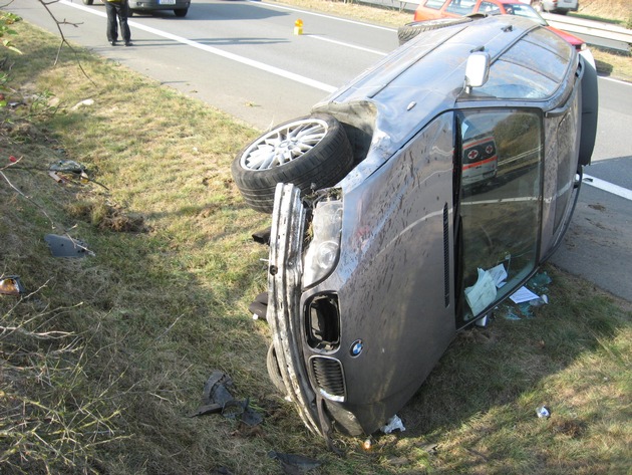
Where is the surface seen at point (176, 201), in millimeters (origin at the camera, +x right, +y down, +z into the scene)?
(-1393, -359, 5926)

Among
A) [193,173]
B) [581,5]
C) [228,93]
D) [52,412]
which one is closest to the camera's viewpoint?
[52,412]

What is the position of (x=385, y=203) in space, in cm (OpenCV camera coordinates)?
(36, -18, 308)

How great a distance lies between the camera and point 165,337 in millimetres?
4012

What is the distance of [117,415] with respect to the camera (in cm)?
312

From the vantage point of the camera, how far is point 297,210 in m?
3.03

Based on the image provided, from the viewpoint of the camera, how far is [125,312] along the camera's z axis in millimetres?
4164

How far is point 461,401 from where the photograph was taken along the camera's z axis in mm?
3713

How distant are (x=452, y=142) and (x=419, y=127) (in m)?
0.24

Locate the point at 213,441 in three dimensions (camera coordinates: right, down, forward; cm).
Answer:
(-56, 112, 326)

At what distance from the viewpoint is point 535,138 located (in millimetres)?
4012

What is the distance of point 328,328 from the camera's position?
309 cm

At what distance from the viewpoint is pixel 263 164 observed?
14.5ft

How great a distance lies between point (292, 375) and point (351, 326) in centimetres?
41

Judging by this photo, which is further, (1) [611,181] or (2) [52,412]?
(1) [611,181]

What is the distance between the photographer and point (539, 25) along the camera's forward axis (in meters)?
5.43

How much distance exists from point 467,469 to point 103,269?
302 centimetres

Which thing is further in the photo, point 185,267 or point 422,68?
point 185,267

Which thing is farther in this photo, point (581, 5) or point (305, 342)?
point (581, 5)

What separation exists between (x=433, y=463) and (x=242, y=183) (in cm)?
228

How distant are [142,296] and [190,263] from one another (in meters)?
0.63

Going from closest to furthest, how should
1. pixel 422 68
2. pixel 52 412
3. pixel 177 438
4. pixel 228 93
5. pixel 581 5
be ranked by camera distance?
1. pixel 52 412
2. pixel 177 438
3. pixel 422 68
4. pixel 228 93
5. pixel 581 5

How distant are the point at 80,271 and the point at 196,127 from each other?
3.72 meters
